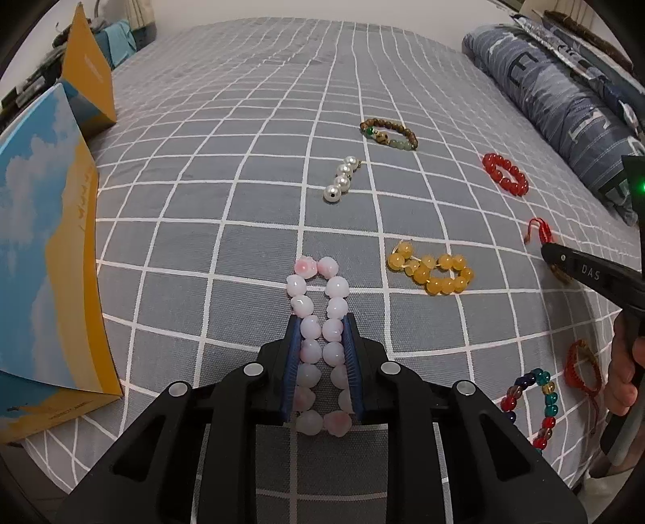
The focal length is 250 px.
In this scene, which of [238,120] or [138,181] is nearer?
[138,181]

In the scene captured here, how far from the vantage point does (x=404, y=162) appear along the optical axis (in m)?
0.199

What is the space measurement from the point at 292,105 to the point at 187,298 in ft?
0.804

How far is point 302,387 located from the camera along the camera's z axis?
10.5 cm

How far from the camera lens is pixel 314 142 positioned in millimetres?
202

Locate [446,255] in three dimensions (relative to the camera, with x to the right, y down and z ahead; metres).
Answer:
(0.082, -0.006, 0.149)

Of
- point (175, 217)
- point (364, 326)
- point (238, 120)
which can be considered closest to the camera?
point (364, 326)

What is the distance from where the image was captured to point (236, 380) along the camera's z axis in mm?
68

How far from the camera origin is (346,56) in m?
0.452

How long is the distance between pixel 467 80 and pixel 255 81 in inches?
26.36

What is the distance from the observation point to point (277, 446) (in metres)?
0.089

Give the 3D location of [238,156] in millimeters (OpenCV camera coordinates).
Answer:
(-68, -90, 184)

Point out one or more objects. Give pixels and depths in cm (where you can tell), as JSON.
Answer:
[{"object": "pink bead bracelet", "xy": [318, 343]}, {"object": "grey checked bedspread", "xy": [201, 201], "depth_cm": 15.5}, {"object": "multicoloured bead bracelet", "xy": [531, 402]}, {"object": "orange woven bracelet", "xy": [583, 367]}, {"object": "brown wooden bracelet", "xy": [389, 133]}, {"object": "yellow bead bracelet", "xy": [431, 272]}]

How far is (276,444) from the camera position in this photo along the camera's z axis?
0.294ft

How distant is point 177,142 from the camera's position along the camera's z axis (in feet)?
0.634

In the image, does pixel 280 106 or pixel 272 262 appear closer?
pixel 272 262

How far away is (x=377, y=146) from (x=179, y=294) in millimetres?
202

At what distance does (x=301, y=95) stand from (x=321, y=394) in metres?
0.331
